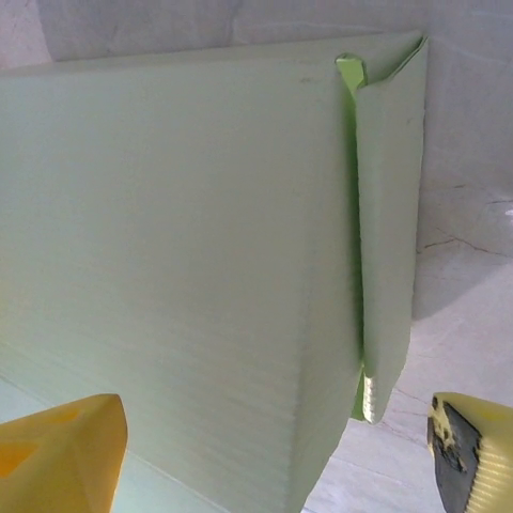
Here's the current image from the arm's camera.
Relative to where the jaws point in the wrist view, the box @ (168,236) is 1.3 inches up.
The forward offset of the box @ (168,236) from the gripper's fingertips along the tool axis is 0.9 inches.
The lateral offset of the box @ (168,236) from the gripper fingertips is 1.0 inches to the left.
